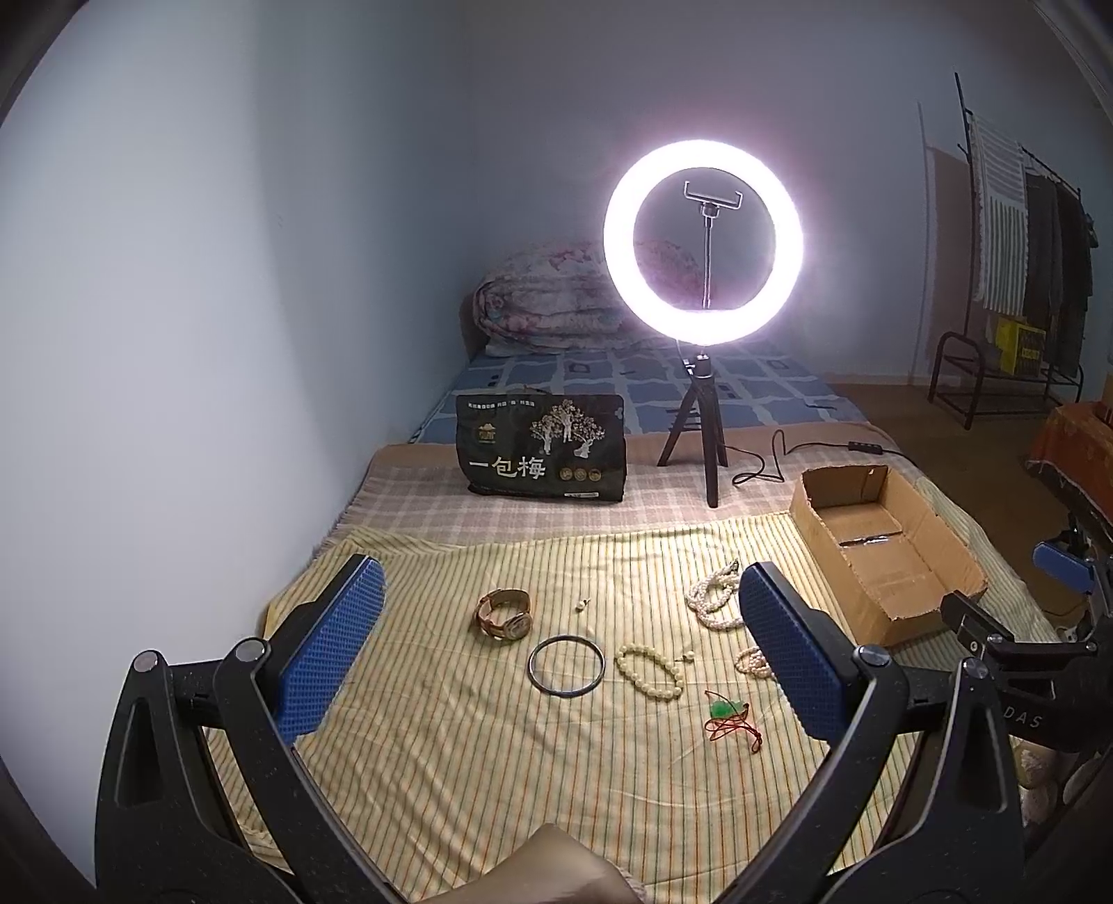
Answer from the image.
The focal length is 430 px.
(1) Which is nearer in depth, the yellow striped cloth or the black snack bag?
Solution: Going with the yellow striped cloth.
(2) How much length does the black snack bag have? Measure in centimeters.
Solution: I'd guess 23.9cm.
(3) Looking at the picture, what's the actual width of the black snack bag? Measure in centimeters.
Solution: Roughly 14.3cm.
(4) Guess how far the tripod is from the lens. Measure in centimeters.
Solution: 55.4cm from the camera.
